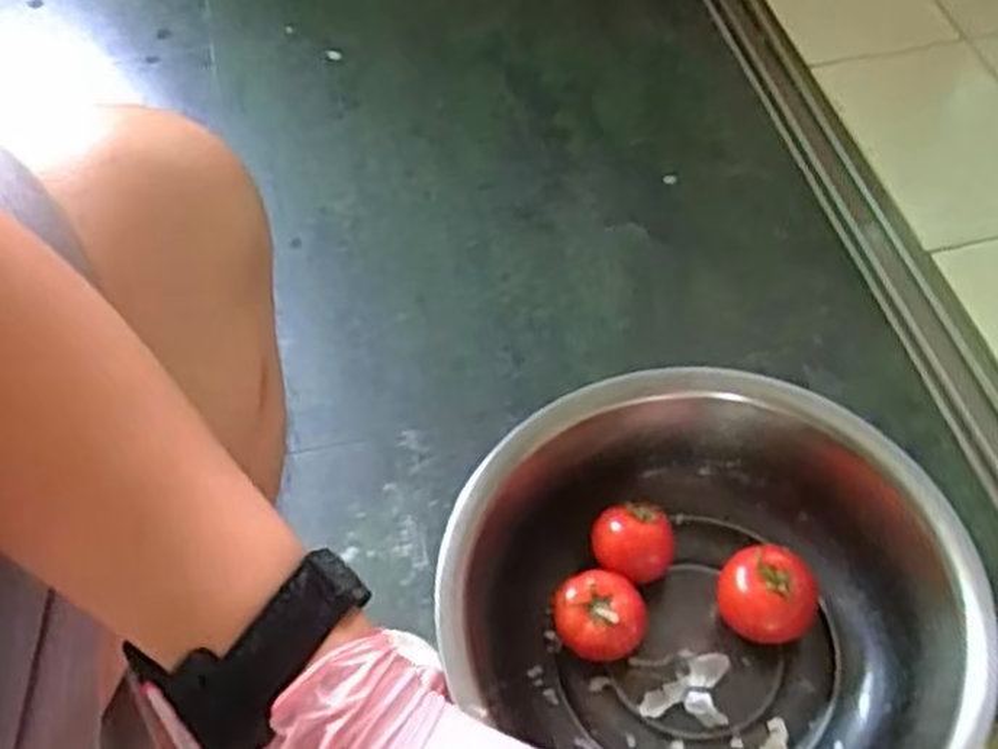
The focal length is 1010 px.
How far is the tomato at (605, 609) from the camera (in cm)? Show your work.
Opposite edges: (552, 614), (647, 614)
Physical size ≈ 7.3 cm
Size in the image = 647 - 552 = 95 px
Distance = focal length × physical size / size in the image = 1010 × 7.3 / 95 = 77.6 cm
